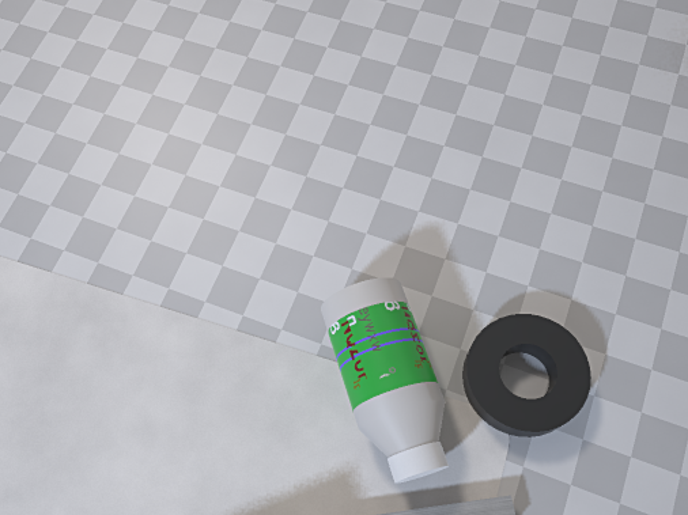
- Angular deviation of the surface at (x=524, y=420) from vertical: 90 deg
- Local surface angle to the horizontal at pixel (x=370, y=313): 1 deg
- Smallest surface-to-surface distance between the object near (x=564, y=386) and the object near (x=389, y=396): 1.8 centimeters
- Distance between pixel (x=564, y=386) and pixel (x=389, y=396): 10.3 centimeters
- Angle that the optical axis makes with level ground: 66 deg
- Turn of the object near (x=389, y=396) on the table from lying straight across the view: 73 deg
